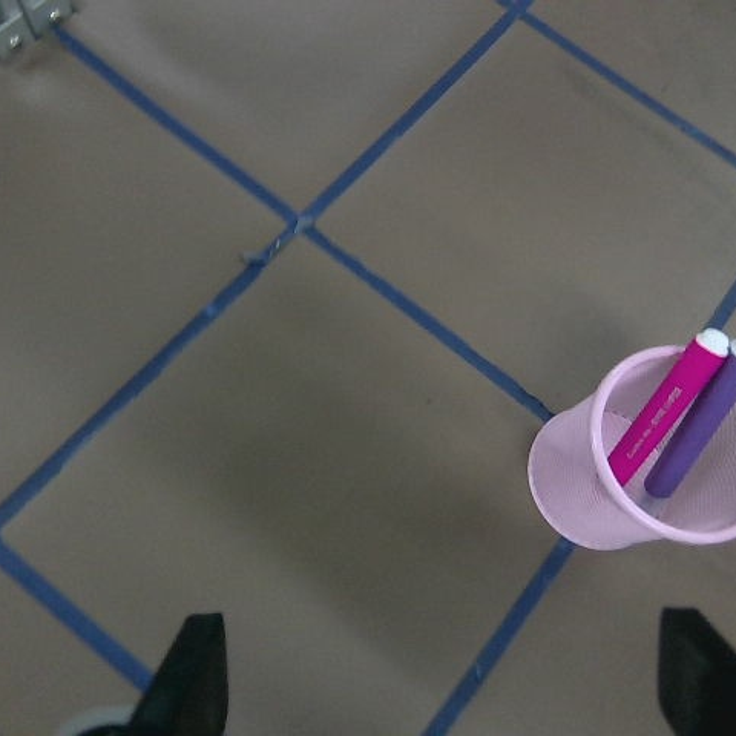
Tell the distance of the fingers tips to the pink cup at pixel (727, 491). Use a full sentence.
The Euclidean distance from the gripper fingertips to the pink cup at pixel (727, 491) is 23.0 cm.
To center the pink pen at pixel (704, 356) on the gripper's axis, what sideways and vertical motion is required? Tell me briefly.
The gripper should go 12.5 cm right and 4.8 cm up.
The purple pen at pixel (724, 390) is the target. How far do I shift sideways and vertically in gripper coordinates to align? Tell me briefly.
Move the gripper 13.6 cm right and 3.3 cm up.
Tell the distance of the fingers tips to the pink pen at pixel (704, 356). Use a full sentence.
The Euclidean distance from the gripper fingertips to the pink pen at pixel (704, 356) is 20.0 cm.
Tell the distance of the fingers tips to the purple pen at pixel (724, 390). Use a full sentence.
The Euclidean distance from the gripper fingertips to the purple pen at pixel (724, 390) is 20.6 cm.
